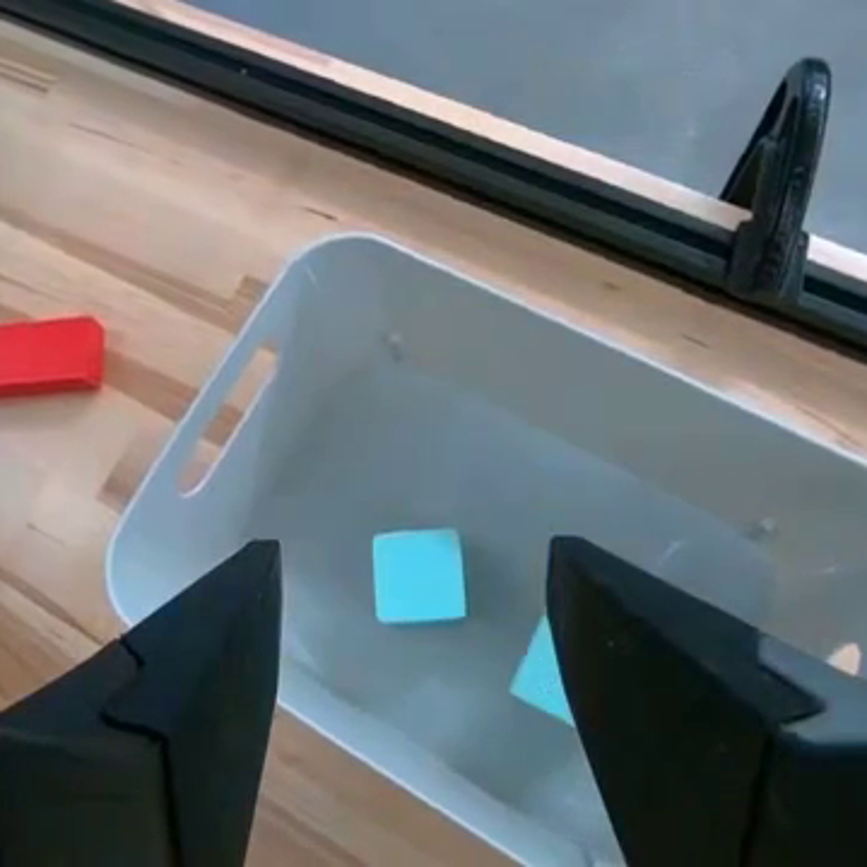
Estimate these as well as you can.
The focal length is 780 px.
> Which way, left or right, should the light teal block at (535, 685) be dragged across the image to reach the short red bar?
left
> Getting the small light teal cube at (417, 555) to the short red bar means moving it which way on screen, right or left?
left
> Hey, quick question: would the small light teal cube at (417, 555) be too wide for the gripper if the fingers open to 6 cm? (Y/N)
N
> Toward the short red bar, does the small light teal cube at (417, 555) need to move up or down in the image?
up
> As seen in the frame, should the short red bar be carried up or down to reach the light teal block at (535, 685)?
down
